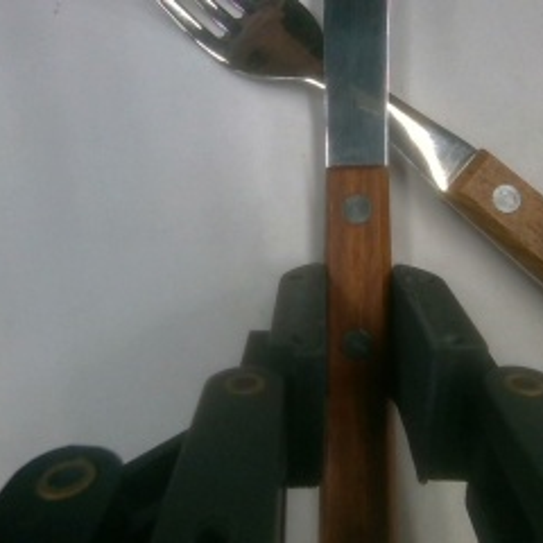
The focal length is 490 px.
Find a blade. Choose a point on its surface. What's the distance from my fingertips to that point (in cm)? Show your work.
Where the fingertips would meet: pixel (352, 300), depth: about 11.2 cm
Blade: pixel (351, 148), depth: about 8.9 cm
Forward = object depth - fingertip depth = 8.9 - 11.2 = -2.3 cm
Right of the fingertips: about -0.2 cm
Down from the fingertips: about -2.9 cm
Total distance = sqrt(forward^2 + right^2 + down^2) = sqrt((-2.3)^2 + (-0.2)^2 + (-2.9)^2) = 3.7 cm
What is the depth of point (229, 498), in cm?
4.9
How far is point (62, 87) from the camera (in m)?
0.117
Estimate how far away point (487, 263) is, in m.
0.112
